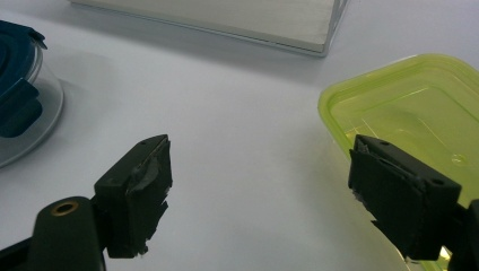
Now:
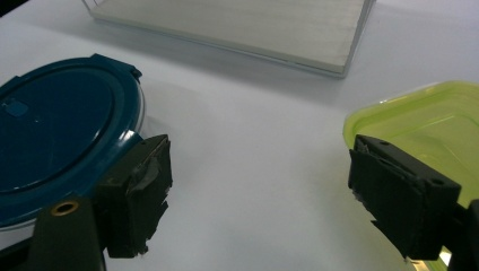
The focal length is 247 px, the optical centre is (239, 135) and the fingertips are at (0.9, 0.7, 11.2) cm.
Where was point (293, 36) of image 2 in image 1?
[273, 16]
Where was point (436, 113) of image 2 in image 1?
[410, 86]
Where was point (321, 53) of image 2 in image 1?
[301, 32]
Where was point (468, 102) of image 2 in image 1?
[441, 74]
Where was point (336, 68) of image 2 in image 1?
[316, 47]
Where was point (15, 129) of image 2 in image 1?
out of view
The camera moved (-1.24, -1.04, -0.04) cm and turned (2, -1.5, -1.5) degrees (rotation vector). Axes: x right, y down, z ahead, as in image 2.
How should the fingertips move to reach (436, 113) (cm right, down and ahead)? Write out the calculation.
Same point in image 1: (410, 86)
Lens distortion: small
Corrected for the turn = (410, 86) rotated by (-2, 1.5, 1.5) degrees = (420, 99)
Shift in x = 420 - 436 = -16 px
Pixels from centre = 420 - 239 = 181 px
Depth = (focal length * move right - pixels from centre * move ahead) / shift = (247 * (-1.24) - 181 * (-0.04)) / (-16) = (-306.28 - (-7.24)) / (-16) = -299.04 / (-16) = 18.7 cm
Right of the camera ≈ 15.2 cm
Down from the camera ≈ -1.7 cm
Offset = (right, down, depth) - fingertips = (15.2, -1.7, 18.7) - (0.9, 0.7, 11.2) = (14.3, -2.4, 7.5) cm
Would closing now pinch that exact spot? no
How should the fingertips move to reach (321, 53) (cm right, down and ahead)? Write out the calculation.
Same point in image 1: (301, 32)
Lens distortion: small
Corrected for the turn = (301, 32) rotated by (-2, 1.5, 1.5) degrees = (310, 43)
Shift in x = 310 - 321 = -11 px
Pixels from centre = 310 - 239 = 71 px
Depth = (focal length * move right - pixels from centre * move ahead) / shift = (247 * (-1.24) - 71 * (-0.04)) / (-11) = (-306.28 - (-2.84)) / (-11) = -303.44 / (-11) = 27.6 cm
Right of the camera = (x - centre x) * depth / focal length = (321 - 239) * 27.6 / 247 = 9.2 cm
Down from the camera = (y - centre y) * depth / focal length = (53 - 135) * 27.6 / 247 = -9.2 cm
Offset = (right, down, depth) - fingertips = (9.2, -9.2, 27.6) - (0.9, 0.7, 11.2) = (8.3, -9.9, 16.4) cm
Would closing now pinch that exact spot? no
